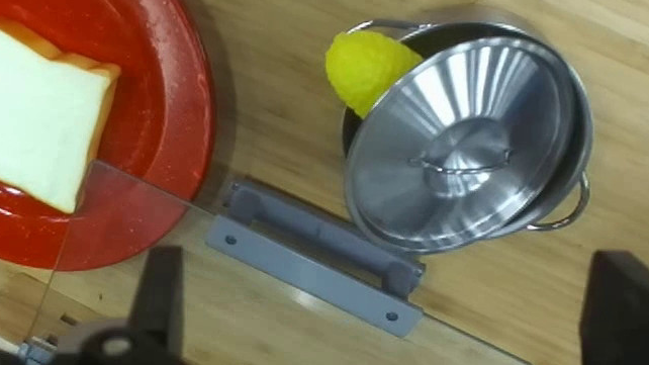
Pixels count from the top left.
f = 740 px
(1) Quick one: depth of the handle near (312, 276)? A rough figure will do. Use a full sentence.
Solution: The handle near (312, 276) lies at roughly 17 inches from the camera.
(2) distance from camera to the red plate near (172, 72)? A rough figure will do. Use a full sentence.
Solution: Measured from the camera, the red plate near (172, 72) is 17 inches away.
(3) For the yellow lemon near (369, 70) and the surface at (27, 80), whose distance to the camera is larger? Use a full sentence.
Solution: Depth comparison of the yellow lemon near (369, 70) and the surface at (27, 80): the farther is the surface at (27, 80).
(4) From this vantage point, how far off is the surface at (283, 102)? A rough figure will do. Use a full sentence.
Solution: The depth at the surface at (283, 102) is 18 inches.
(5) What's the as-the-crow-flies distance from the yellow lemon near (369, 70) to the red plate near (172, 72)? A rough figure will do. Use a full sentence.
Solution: The distance separating the yellow lemon near (369, 70) and the red plate near (172, 72) is roughly 6 inches.
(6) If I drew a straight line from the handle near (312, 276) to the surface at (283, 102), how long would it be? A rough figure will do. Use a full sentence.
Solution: The straight-line distance between the handle near (312, 276) and the surface at (283, 102) is 4 inches.
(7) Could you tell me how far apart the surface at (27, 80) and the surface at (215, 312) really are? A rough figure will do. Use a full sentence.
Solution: A straight line from the surface at (27, 80) to the surface at (215, 312) would be 8 inches long.
